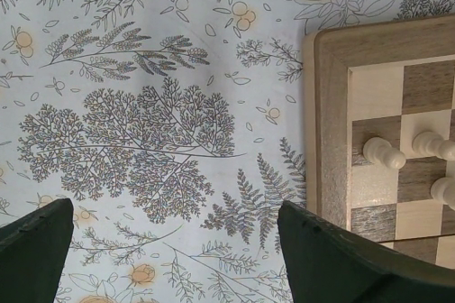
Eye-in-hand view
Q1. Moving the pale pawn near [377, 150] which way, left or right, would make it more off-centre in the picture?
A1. right

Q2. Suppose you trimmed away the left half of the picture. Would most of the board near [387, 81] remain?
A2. yes

